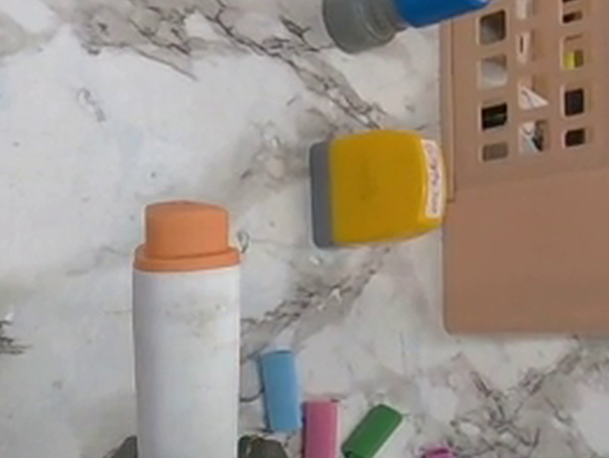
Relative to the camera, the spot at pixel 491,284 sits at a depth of 43 cm.
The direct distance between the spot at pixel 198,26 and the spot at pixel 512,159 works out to 16 cm.
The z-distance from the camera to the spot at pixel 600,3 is 41 cm.
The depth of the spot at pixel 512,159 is 43 cm.
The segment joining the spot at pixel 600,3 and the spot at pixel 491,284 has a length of 13 cm.
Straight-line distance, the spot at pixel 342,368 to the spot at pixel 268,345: 5 cm.
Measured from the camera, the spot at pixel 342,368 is 38 cm away.
